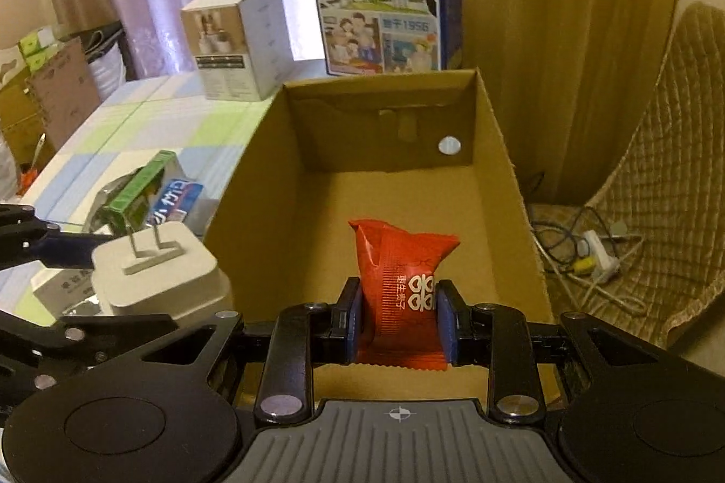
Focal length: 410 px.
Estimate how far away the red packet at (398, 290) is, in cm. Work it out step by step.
Actual span ≈ 4.8 cm
Edges: (391, 365), (404, 231)
Span in the image = √((404 − 391)² + (365 − 231)²) = 135 px
Depth = focal length × actual span ÷ span in the image = 410 × 4.8 ÷ 135 = 14.6 cm
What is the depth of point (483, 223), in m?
0.420
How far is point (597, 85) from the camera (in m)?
0.779
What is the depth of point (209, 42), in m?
0.595
